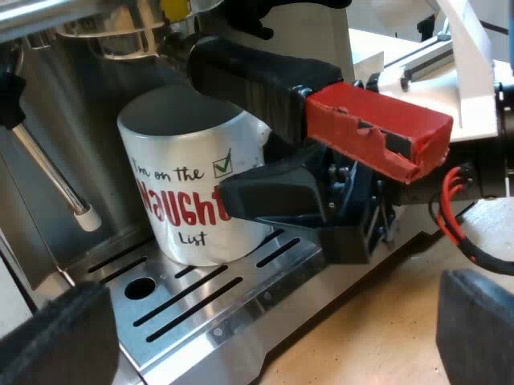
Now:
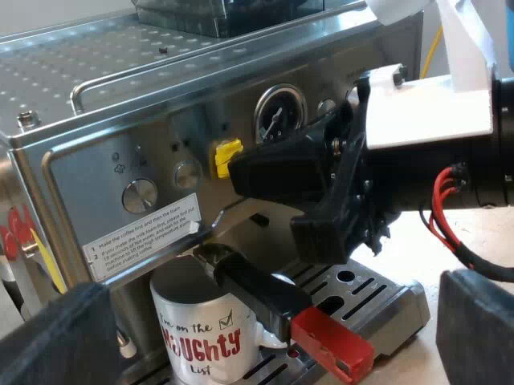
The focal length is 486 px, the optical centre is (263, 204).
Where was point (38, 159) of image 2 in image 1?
out of view
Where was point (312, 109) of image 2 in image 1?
out of view
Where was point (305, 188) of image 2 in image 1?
out of view
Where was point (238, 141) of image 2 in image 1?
out of view
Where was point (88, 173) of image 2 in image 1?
out of view
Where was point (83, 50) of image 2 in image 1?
out of view
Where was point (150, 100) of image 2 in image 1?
out of view
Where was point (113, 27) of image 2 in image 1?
out of view
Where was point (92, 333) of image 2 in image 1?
on the gripper
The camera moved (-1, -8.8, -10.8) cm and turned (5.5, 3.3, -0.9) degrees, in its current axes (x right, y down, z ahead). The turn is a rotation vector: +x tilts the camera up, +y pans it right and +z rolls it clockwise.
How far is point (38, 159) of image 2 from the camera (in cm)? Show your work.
Same point in image 1: out of view, so can't triangulate
Estimated depth ≈ 21.6 cm
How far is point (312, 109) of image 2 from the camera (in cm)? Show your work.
Same point in image 1: out of view, so can't triangulate
Estimated depth ≈ 33.3 cm
